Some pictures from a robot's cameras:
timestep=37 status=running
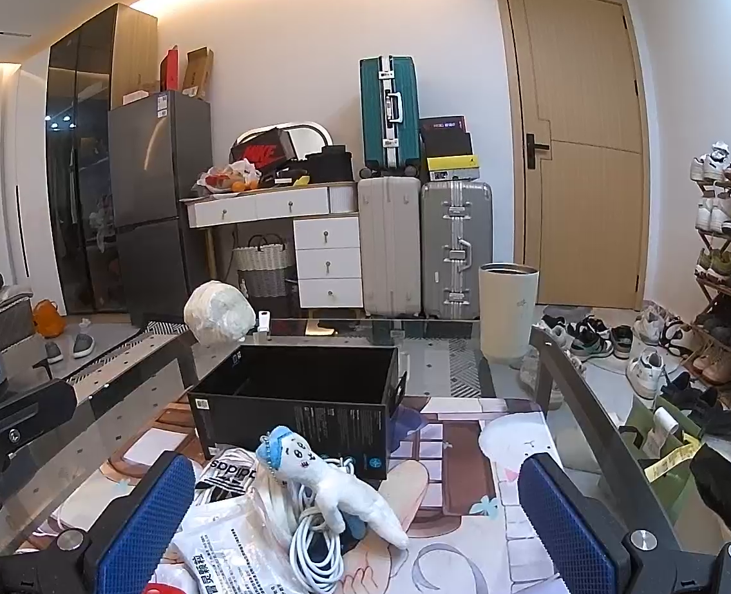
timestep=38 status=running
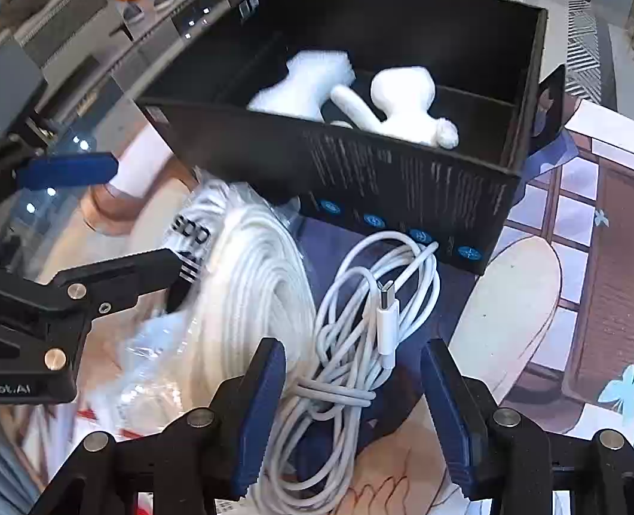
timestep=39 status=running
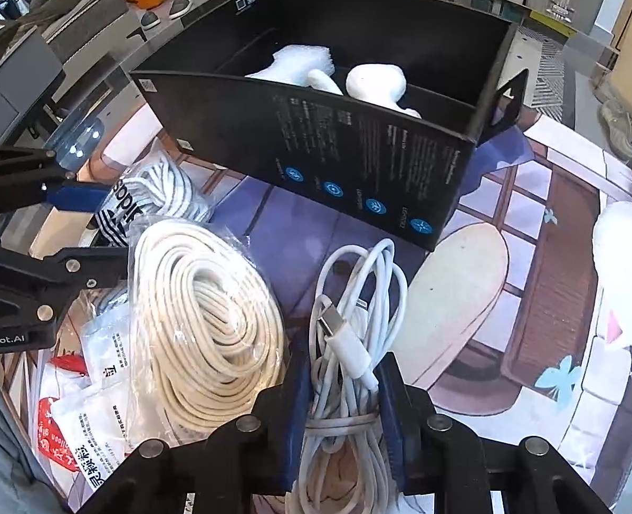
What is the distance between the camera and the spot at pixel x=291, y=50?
0.20 metres

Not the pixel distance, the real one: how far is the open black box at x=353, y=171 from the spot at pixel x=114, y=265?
0.11 metres

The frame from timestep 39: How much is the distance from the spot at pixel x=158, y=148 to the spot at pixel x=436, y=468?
0.20 metres

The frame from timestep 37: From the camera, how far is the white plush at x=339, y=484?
0.23 metres

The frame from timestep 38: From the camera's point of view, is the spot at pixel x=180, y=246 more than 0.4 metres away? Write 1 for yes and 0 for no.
0

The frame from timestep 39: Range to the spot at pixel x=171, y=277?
0.12 metres

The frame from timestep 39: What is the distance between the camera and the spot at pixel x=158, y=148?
0.17 metres

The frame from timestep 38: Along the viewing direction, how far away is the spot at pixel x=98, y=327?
0.20 metres

